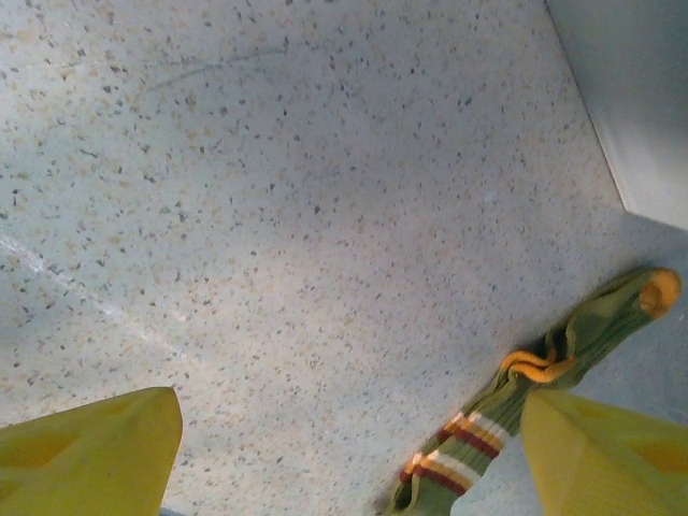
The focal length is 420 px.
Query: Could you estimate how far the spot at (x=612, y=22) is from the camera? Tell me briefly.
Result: 194 mm from the camera.
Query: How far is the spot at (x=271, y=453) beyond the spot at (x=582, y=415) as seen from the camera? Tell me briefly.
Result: Roughly 202 mm.
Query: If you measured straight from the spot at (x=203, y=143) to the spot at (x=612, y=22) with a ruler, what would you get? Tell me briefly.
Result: Somewhere around 198 mm.
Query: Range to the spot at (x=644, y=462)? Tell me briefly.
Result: 60 mm or so.
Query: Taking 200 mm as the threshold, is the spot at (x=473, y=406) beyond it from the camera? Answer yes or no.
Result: Yes.
